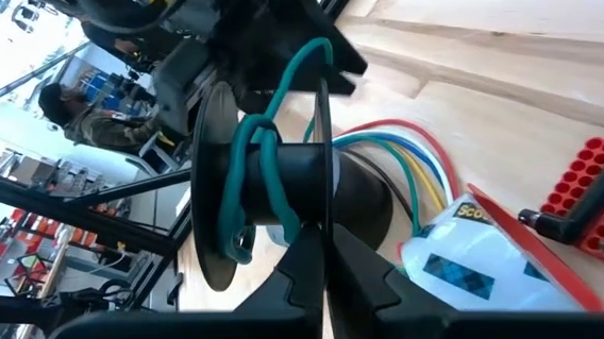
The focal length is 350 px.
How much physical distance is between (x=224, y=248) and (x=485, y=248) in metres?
0.116

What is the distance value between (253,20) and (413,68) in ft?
0.824

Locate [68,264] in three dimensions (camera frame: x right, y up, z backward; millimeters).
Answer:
(-2289, -929, -3280)

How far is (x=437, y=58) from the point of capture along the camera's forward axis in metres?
0.375

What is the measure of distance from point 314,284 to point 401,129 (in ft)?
1.073

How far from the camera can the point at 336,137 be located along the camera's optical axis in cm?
44.7

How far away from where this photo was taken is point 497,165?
26.7cm

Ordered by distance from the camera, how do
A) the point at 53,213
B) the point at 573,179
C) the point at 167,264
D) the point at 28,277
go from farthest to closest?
1. the point at 28,277
2. the point at 167,264
3. the point at 53,213
4. the point at 573,179

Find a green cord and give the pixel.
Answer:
(233, 189)

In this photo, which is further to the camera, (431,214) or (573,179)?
(431,214)

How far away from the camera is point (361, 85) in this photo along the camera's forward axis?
46.9 cm

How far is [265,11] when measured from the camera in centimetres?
21.1

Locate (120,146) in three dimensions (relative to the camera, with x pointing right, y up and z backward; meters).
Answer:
(-1.328, 0.171, -2.486)

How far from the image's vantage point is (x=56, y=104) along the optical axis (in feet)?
7.596

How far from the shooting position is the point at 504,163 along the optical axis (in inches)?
10.39

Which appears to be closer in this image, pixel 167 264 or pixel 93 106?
pixel 167 264

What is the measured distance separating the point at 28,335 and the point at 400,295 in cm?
318.1

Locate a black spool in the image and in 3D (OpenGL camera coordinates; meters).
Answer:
(305,195), at (0.001, -0.008, -0.110)

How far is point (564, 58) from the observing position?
0.265m
